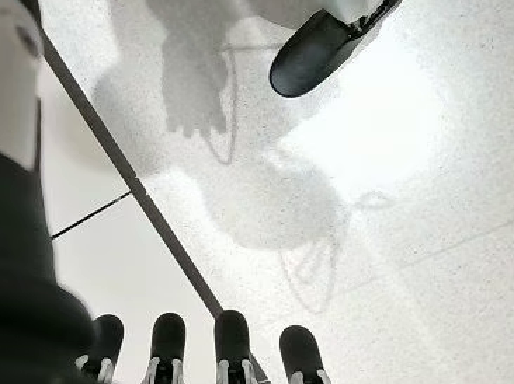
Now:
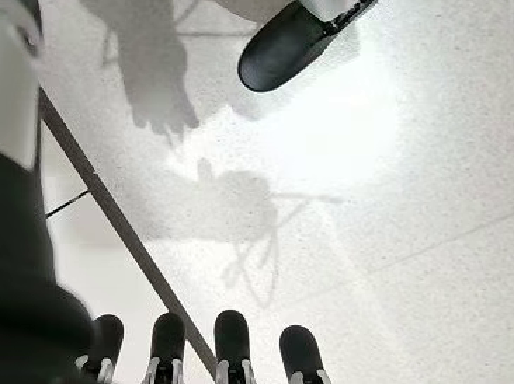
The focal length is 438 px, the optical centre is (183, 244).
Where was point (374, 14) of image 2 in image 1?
[397, 17]
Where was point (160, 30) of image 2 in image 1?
[196, 44]
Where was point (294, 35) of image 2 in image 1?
[321, 42]
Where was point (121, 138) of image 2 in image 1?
[160, 144]
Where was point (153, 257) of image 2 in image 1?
[190, 255]
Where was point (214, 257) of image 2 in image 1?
[247, 253]
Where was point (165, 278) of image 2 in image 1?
[201, 275]
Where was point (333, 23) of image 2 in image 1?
[357, 26]
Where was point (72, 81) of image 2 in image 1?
[116, 94]
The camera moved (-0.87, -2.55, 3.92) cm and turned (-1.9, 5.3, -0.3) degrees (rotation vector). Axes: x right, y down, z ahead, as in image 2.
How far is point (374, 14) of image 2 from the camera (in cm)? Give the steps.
In image 1: (397, 17)
Lens distortion: too large to triangulate
Depth by eye: about 49.9 cm
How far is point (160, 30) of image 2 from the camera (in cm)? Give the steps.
In image 1: (196, 44)
Lens distortion: small
With the camera's turn undone = (196, 44) rotated by (1.9, -5.3, 0.3) degrees = (156, 26)
Shift in x = 156 - 160 = -4 px, too small to triangulate
Depth by eye: about 52.6 cm
